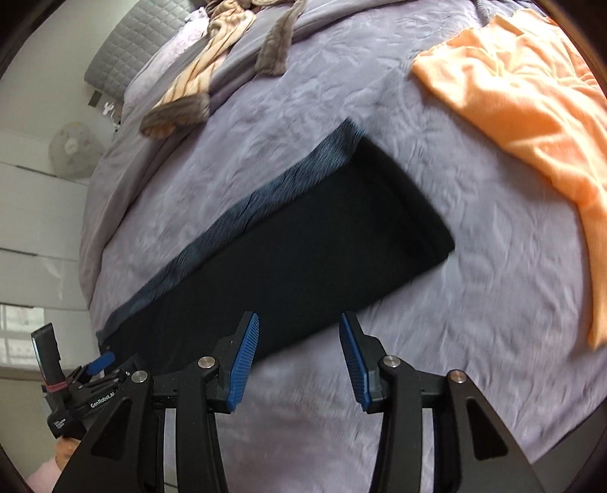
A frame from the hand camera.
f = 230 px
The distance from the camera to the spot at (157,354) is 28.7 cm.
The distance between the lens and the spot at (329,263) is 17.8 cm.
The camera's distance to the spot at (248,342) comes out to 9.7 cm.
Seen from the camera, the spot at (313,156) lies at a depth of 20.0 cm.
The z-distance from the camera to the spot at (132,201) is 42.3 cm.
